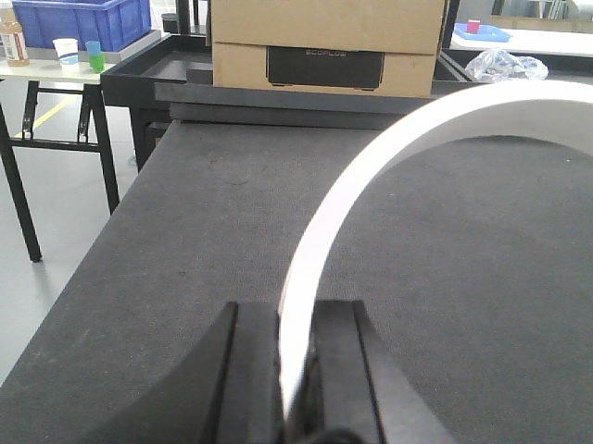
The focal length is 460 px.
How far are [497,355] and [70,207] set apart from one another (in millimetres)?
2222

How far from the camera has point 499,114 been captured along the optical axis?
136 mm

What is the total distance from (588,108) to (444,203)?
2.084ft

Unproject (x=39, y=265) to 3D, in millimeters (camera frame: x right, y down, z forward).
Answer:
(-1036, 275, 1933)

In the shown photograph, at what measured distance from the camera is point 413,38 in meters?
0.939

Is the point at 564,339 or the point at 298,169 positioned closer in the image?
the point at 564,339

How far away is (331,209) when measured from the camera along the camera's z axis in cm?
11.1

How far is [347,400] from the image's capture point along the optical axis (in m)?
0.074

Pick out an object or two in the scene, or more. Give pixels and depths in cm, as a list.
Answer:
- dark mat [186, 230]: 65.2 cm
- PVC pipe [320, 230]: 10.8 cm
- side table [36, 67]: 145.7 cm

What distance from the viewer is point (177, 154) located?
0.875 m

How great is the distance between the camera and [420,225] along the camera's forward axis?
0.686m

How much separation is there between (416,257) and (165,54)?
1.574 m

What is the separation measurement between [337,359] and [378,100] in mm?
942

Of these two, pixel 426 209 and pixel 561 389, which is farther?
pixel 426 209

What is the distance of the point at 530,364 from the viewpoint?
466 mm

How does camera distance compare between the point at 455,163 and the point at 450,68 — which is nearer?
the point at 455,163

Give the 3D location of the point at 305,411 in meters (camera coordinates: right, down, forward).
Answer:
(0.003, 0.039, 0.084)

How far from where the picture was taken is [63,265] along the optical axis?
1942 mm
